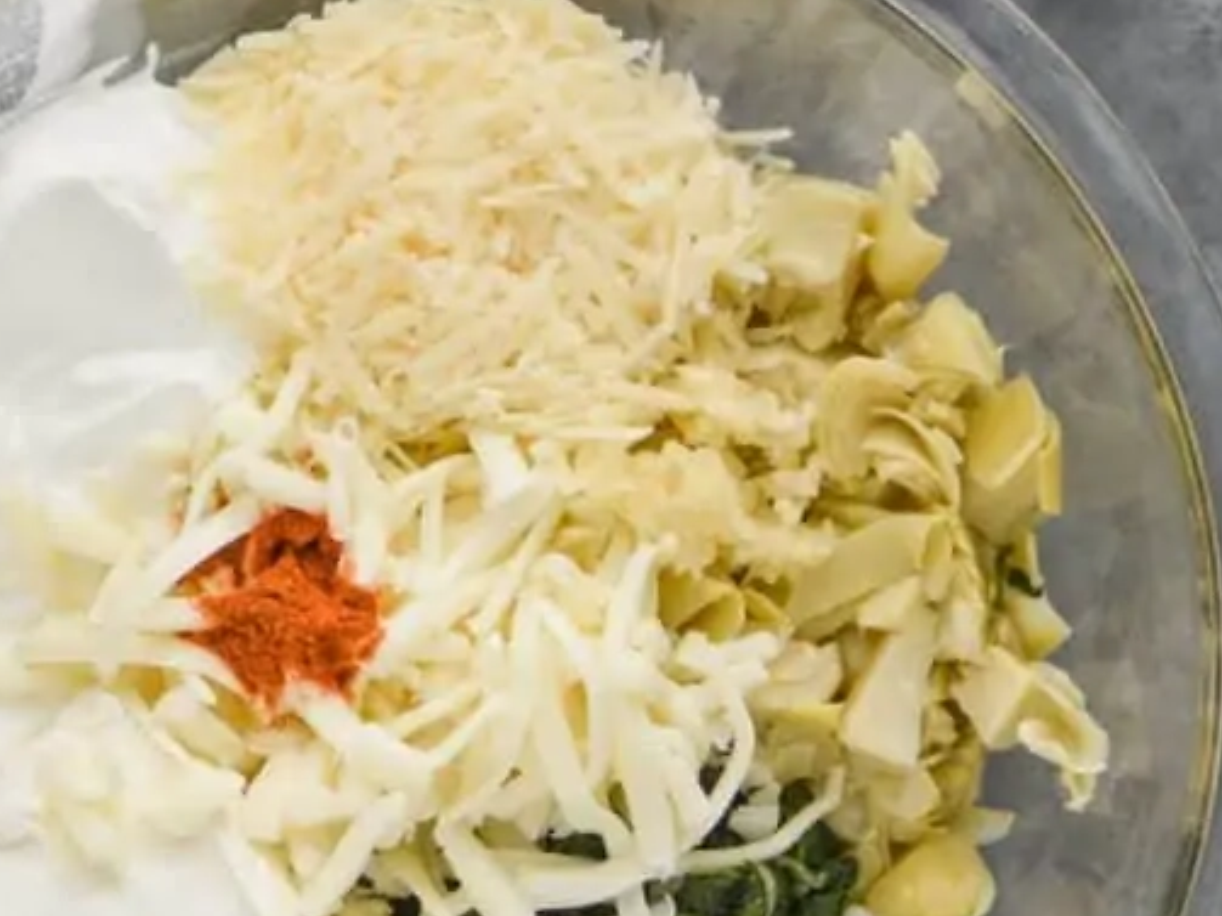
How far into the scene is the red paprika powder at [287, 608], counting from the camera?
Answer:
62.1cm
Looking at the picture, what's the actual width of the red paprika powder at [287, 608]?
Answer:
3.0cm
